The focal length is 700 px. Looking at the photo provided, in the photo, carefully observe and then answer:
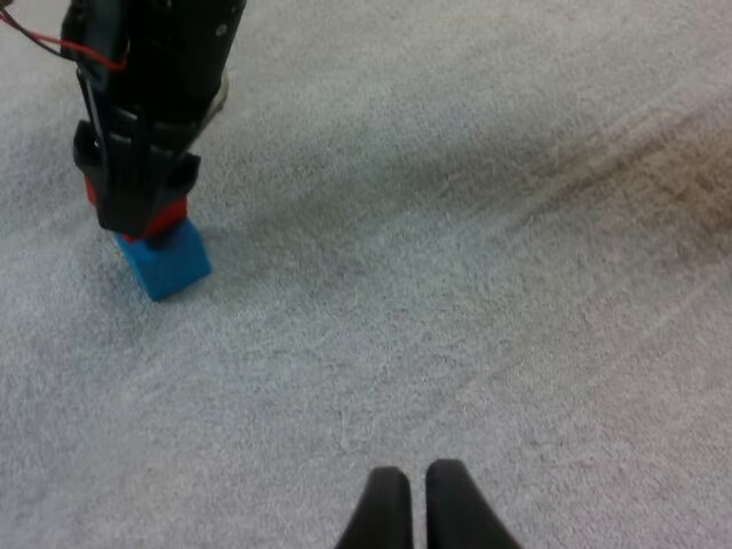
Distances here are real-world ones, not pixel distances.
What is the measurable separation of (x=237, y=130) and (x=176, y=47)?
0.221 m

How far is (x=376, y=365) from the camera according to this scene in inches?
14.82

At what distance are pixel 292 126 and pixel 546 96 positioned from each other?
182 mm

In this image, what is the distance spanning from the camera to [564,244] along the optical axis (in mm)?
419

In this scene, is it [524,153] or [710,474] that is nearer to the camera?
[710,474]

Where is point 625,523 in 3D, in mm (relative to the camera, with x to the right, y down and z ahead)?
(112, 109, 324)

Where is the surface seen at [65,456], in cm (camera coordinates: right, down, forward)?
(-16.1, 8.7, 35.8)

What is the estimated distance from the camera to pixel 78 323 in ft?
1.325

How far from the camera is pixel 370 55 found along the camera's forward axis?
1.757 ft

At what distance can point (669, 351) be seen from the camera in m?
0.375

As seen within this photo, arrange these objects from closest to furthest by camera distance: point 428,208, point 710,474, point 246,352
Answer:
point 710,474, point 246,352, point 428,208

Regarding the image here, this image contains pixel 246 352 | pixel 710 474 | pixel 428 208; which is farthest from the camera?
pixel 428 208

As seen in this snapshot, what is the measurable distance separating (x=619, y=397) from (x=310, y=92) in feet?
1.006

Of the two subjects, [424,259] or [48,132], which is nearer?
[424,259]

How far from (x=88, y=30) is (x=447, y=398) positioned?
0.235m

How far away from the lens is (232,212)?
44.8 cm

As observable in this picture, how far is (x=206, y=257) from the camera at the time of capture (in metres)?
0.411

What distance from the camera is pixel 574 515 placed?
327mm

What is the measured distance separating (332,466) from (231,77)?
0.320m

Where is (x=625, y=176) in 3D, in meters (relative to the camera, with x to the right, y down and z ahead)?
(0.156, -0.071, 0.450)

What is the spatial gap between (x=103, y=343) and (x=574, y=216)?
288 millimetres

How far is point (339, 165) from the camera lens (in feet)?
1.535

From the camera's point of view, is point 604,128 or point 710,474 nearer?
point 710,474
